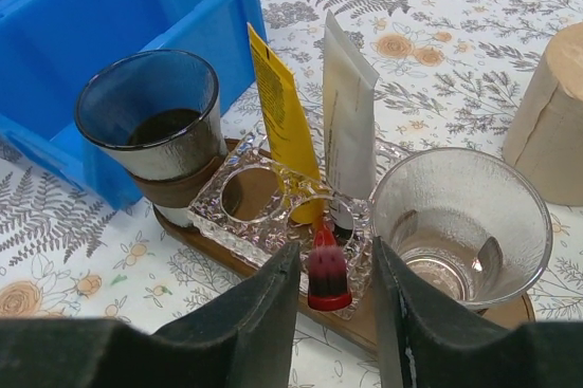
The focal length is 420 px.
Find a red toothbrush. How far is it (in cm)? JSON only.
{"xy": [330, 294], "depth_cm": 13.2}
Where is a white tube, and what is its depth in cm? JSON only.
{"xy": [349, 76], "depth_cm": 18.0}
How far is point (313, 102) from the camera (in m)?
0.420
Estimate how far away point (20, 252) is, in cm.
34.3
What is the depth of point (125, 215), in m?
0.358
